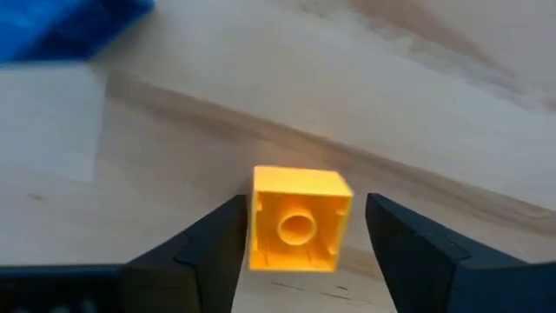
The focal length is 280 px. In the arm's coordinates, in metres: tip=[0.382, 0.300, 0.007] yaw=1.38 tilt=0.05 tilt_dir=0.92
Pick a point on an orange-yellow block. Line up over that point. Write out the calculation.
Orange-yellow block: pixel (301, 196)
Going straight down, the gripper lands at: (309, 205)
Error right in the image ~ -0.004 m
Error up in the image ~ 0.012 m
Image right, in the arm's axes = (cos(yaw), sin(yaw)) = (cos(1.38), sin(1.38)) = (0.190, 0.982)
Image up, in the arm's axes = (-sin(yaw), cos(yaw)) = (-0.982, 0.190)
Move = error right * image right + error up * image up = -0.004 * (0.190, 0.982) + 0.012 * (-0.982, 0.190) = (-0.013, -0.002) m
New position = tip + move = (0.382, 0.300) + (-0.013, -0.002) = (0.369, 0.298) m
Length of the move = sqrt((-0.013)**2 + (-0.002)**2) = 0.013 m
Lined up before moving (within 0.02 m)? 0.013 < 0.02, so yes
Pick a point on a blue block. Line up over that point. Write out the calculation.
Blue block: pixel (53, 29)
Going straight down, the gripper lands at: (309, 205)
Error right in the image ~ -0.062 m
Error up in the image ~ 0.061 m
Image right, in the arm's axes = (cos(yaw), sin(yaw)) = (cos(1.38), sin(1.38)) = (0.190, 0.982)
Image up, in the arm's axes = (-sin(yaw), cos(yaw)) = (-0.982, 0.190)
Move = error right * image right + error up * image up = -0.062 * (0.190, 0.982) + 0.061 * (-0.982, 0.190) = (-0.072, -0.049) m
New position = tip + move = (0.382, 0.300) + (-0.072, -0.049) = (0.310, 0.251) m
Length of the move = sqrt((-0.072)**2 + (-0.049)**2) = 0.087 m
Lined up before moving (within 0.02 m)? 0.087 >= 0.02, so no
